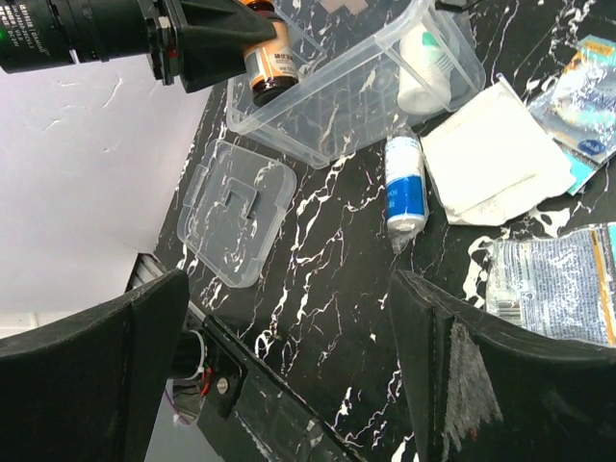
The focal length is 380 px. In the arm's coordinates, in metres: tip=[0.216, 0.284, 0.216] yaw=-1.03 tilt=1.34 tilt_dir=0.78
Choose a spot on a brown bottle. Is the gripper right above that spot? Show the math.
Brown bottle: pixel (268, 60)
Spot straight below the gripper: (485, 321)
Offset right in the picture ~ -0.085 m
Offset up in the picture ~ 0.211 m
Picture right, in the arm's axes = (cos(yaw), sin(yaw)) = (cos(-1.03), sin(-1.03)) = (0.515, -0.857)
Picture up, in the arm's axes = (-sin(yaw), cos(yaw)) = (0.857, 0.515)
Move = offset right * picture right + offset up * picture up = -0.085 * (0.515, -0.857) + 0.211 * (0.857, 0.515) = (0.137, 0.182) m
New position = tip + move = (0.216, 0.284) + (0.137, 0.182) = (0.353, 0.466) m
Distance to move = sqrt(0.137**2 + 0.182**2) = 0.228 m
Lined up (within 0.02 m)? 0.228 >= 0.02, so no
